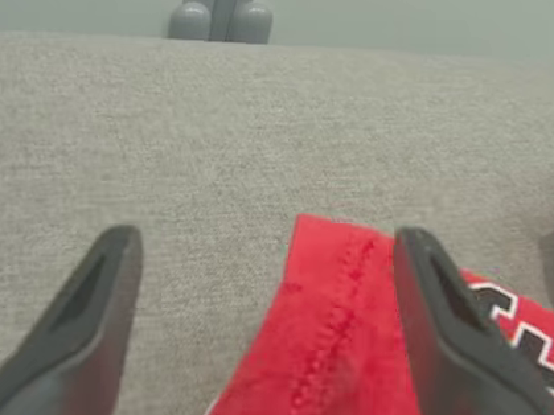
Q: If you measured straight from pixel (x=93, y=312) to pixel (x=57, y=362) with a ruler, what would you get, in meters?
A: 0.010 m
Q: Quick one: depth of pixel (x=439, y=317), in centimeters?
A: 8.6 cm
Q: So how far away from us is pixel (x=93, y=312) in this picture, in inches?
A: 3.4 in
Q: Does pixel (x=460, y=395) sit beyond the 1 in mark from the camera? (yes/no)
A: yes
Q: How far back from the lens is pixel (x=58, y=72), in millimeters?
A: 249 mm
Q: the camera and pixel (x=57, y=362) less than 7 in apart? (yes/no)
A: yes
